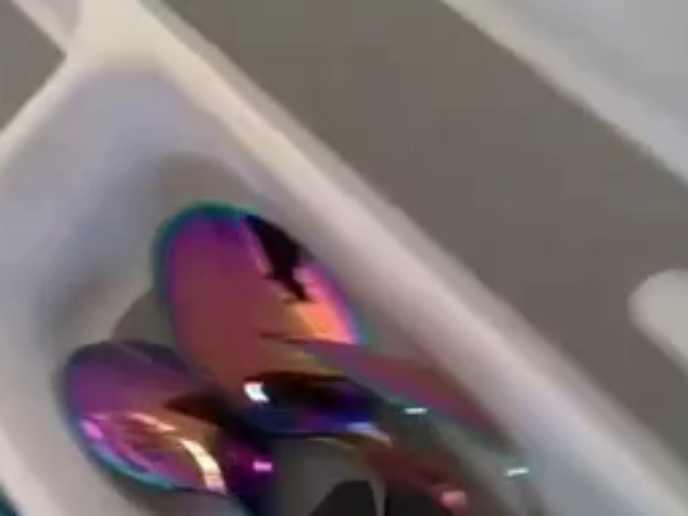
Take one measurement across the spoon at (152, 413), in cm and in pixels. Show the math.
Real span: about 3.5 cm
Edges: (64, 368), (272, 475)
Span in pixels = sqrt((272 - 64)^2 + (475 - 368)^2) = 234 px
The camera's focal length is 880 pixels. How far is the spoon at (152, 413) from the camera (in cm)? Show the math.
Distance from the camera = focal length * real span / span in pixels = 880 * 3.5 / 234 = 13.2 cm
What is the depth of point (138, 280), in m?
0.150
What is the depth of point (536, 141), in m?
0.152
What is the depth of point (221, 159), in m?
0.140
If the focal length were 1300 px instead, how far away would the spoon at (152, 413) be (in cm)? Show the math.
Distance from the camera = focal length * real span / span in pixels = 1300 * 3.5 / 234 = 19.4 cm
